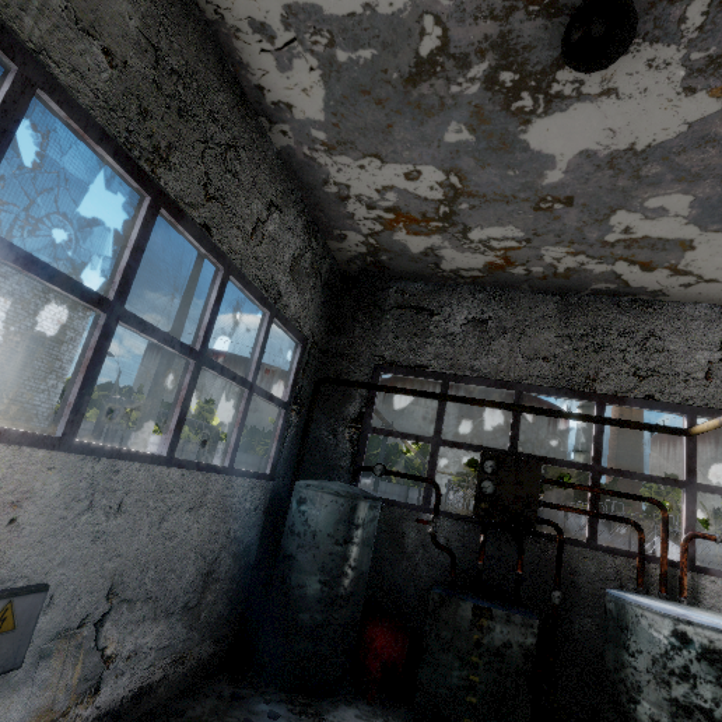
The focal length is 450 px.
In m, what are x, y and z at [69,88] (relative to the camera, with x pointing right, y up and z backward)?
(-2.10, 1.96, -3.25)

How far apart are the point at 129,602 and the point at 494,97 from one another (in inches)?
249

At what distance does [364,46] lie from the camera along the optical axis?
4427 millimetres

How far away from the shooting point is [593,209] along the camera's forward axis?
19.5 ft

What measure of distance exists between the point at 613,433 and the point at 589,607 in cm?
7010

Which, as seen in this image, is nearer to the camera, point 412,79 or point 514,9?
point 514,9

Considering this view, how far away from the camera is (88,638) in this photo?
4.02m

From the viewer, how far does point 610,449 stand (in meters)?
66.8

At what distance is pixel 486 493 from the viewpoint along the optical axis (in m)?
7.04

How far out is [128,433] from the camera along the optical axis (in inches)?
1873

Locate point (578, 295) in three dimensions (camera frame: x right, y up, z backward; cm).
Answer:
(394, 118, -810)

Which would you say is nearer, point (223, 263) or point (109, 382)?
point (223, 263)

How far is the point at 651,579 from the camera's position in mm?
6547

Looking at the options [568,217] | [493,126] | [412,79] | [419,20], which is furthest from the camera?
[568,217]

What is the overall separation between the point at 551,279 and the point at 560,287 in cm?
34

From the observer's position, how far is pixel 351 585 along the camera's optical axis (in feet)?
21.1

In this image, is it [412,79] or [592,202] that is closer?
[412,79]

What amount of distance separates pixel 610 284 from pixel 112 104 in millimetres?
7448

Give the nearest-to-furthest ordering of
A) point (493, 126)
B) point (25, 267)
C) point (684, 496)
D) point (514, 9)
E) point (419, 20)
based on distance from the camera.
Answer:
point (25, 267)
point (514, 9)
point (419, 20)
point (493, 126)
point (684, 496)

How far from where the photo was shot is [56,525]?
3.57 metres

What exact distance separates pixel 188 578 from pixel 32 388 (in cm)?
2881

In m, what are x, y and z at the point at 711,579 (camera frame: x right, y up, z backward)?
(5.04, -3.15, -6.38)

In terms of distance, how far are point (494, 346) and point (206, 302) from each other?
5164mm
